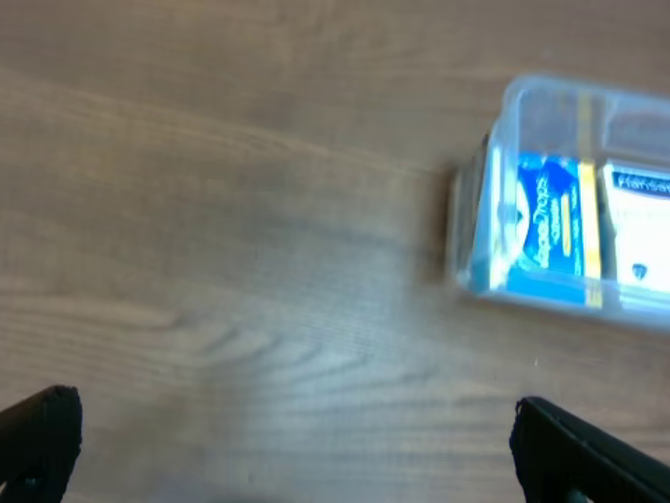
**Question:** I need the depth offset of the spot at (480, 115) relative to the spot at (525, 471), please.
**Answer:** 0.310 metres

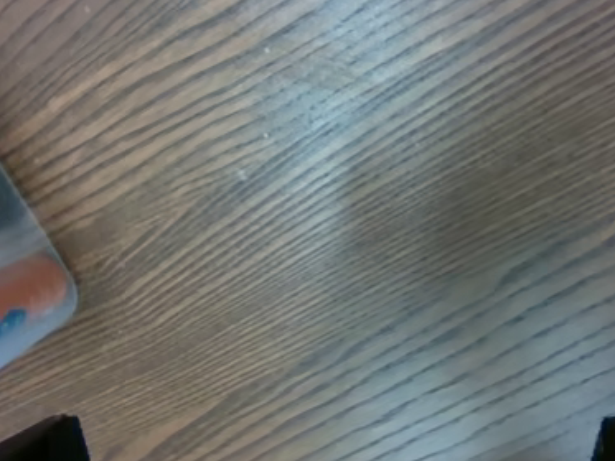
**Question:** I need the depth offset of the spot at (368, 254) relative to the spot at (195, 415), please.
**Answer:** -0.041 metres

